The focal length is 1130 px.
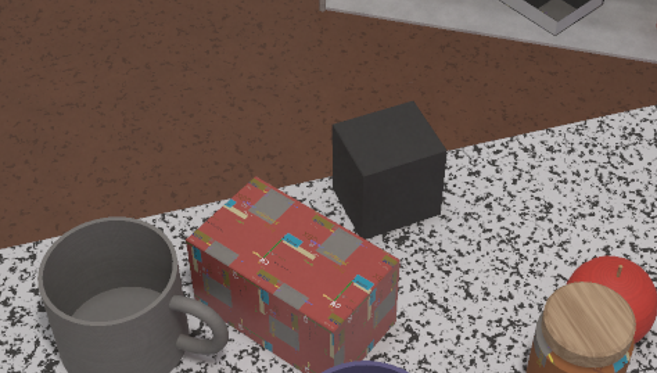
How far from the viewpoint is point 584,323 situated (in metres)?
0.668

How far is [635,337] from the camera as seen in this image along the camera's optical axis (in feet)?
2.427

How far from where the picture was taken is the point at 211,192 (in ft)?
5.908

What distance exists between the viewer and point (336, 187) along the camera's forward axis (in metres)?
0.859

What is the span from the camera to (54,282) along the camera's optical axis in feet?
2.455

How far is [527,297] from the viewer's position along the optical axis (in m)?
0.800

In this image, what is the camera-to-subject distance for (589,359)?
0.656m

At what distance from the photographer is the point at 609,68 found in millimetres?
1994

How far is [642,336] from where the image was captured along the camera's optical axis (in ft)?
2.442

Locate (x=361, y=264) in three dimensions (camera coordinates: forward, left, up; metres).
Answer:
(0.731, -0.021, -0.050)

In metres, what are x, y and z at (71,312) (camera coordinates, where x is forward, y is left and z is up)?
(0.785, 0.176, -0.087)
